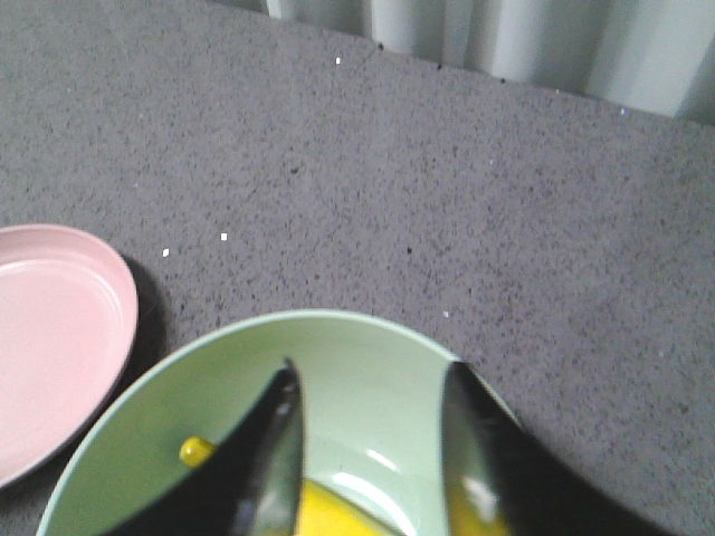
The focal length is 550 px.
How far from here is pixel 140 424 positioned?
0.817 ft

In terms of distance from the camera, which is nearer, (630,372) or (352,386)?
(352,386)

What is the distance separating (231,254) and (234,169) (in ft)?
0.305

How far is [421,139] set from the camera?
47.4 centimetres

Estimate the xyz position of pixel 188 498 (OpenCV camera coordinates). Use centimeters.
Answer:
(-2.2, 3.1, 7.0)

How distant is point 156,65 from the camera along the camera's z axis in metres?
0.565

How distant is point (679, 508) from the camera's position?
286 millimetres

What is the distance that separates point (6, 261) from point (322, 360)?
273mm

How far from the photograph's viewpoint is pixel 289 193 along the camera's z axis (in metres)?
0.440

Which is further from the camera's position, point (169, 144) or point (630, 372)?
point (169, 144)

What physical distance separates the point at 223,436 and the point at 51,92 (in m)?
0.438

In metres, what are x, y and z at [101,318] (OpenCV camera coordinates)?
(-0.174, 0.042, 0.368)

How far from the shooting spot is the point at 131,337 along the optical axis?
340 mm

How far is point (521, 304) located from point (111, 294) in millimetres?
277

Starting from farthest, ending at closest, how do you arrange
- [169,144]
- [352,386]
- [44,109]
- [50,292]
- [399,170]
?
[44,109] > [169,144] > [399,170] > [50,292] > [352,386]

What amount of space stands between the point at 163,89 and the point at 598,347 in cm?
44.9

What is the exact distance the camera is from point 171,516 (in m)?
0.066

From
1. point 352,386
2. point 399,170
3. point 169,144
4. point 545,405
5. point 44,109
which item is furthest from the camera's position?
point 44,109

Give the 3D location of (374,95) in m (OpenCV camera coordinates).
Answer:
(0.012, -0.151, 0.515)

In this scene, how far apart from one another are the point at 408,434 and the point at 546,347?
0.416ft

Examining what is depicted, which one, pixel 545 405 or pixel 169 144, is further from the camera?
pixel 169 144

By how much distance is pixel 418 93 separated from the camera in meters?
0.514

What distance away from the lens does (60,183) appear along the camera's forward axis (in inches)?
18.16
